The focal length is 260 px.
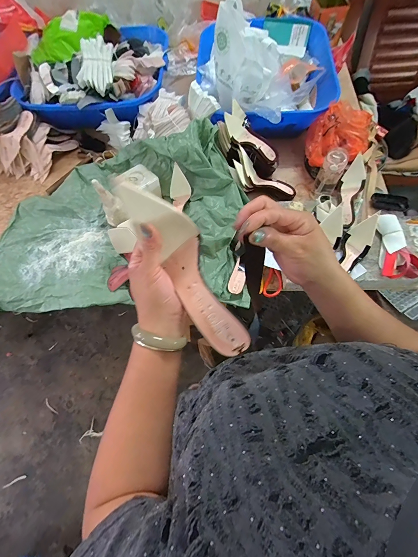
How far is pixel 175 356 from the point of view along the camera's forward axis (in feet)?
1.075

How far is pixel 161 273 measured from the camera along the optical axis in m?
0.314

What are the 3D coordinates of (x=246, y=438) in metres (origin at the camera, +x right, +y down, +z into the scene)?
(0.030, 0.126, 0.207)

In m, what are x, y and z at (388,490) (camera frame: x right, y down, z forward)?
(0.111, 0.131, 0.163)

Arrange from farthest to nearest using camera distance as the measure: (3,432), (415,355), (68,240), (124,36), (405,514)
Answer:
(3,432)
(124,36)
(68,240)
(415,355)
(405,514)

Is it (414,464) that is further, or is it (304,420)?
(304,420)

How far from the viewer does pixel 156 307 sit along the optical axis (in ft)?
1.002

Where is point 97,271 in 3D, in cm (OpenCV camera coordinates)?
(-36.0, -2.3, 85.3)

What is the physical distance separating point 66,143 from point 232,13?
76.9cm

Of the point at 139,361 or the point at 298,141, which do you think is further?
the point at 298,141

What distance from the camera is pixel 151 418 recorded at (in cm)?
30.8

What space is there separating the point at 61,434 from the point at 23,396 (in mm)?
302

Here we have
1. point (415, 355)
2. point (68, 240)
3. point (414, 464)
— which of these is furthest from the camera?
point (68, 240)

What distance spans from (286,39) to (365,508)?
1554 millimetres

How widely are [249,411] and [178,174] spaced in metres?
0.815

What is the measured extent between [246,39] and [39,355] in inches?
67.49

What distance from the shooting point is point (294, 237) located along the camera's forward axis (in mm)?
287

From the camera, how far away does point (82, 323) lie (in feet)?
5.044

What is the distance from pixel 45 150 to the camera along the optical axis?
1.041m

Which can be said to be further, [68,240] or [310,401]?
[68,240]

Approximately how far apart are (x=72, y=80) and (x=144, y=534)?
1.336 metres

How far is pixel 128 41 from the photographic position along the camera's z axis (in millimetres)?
1168

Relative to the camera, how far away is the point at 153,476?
293mm
